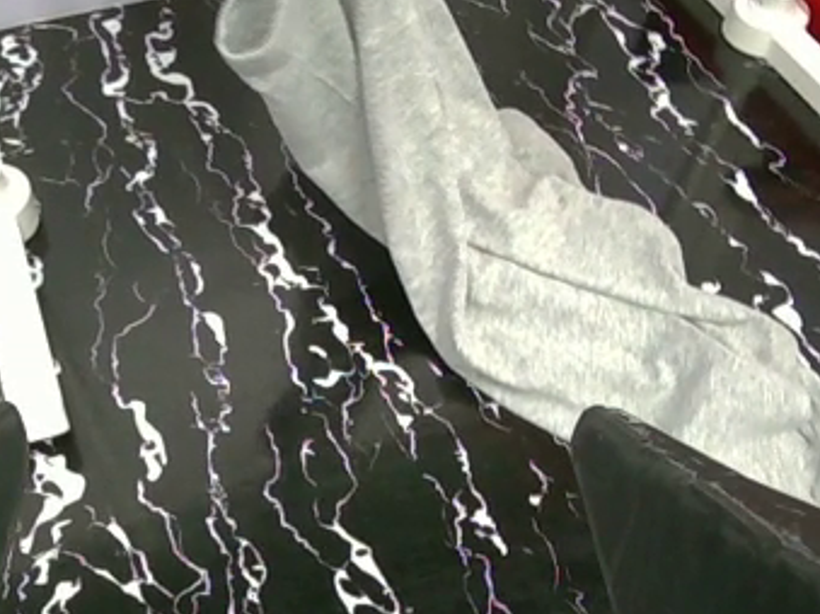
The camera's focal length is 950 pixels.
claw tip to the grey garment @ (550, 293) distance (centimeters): 41.3
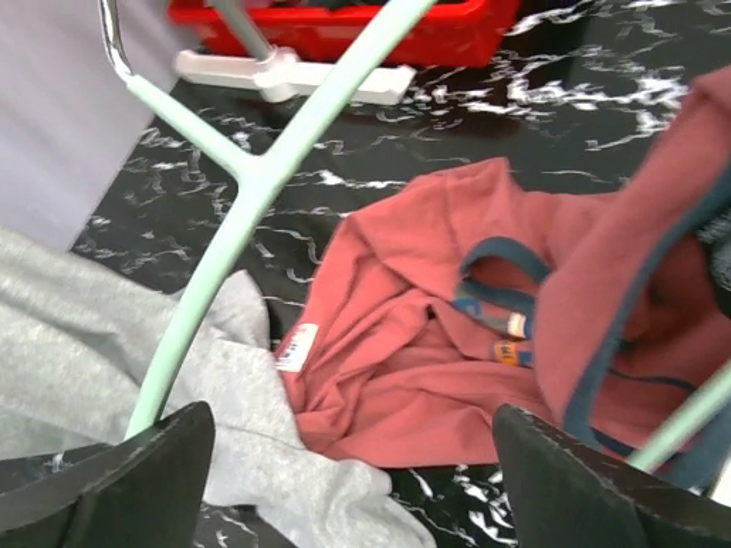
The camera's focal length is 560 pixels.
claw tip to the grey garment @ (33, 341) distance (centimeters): 34.5
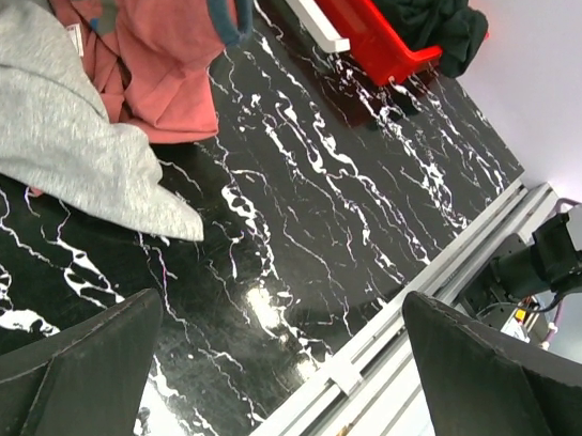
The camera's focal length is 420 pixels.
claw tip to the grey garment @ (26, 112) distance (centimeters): 27.2
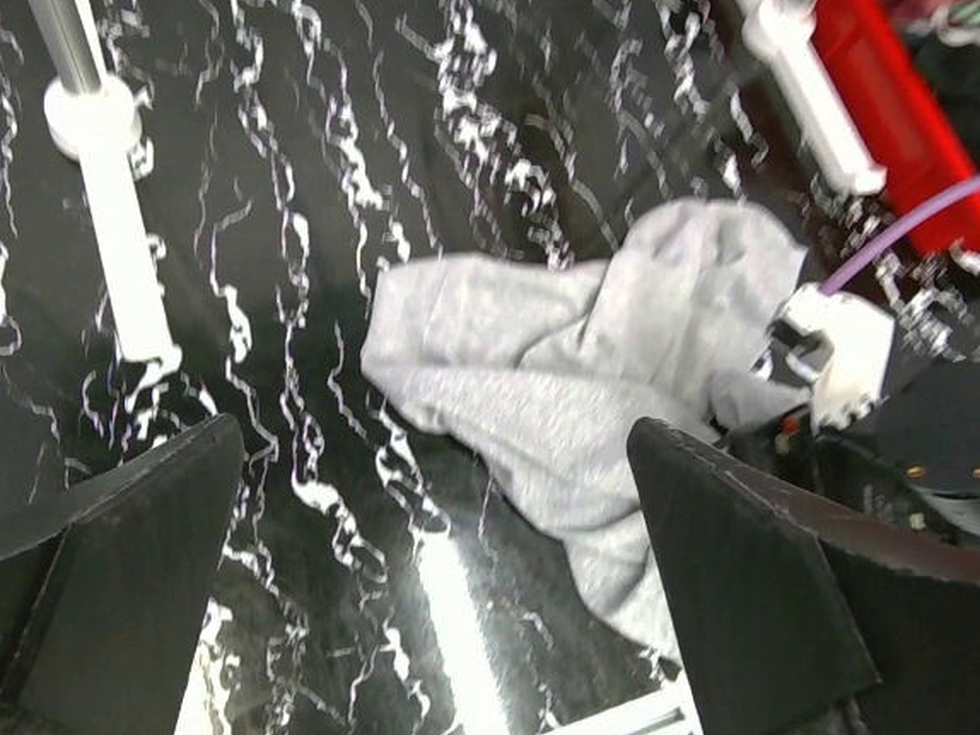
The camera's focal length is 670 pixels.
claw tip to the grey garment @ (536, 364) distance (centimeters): 31.6
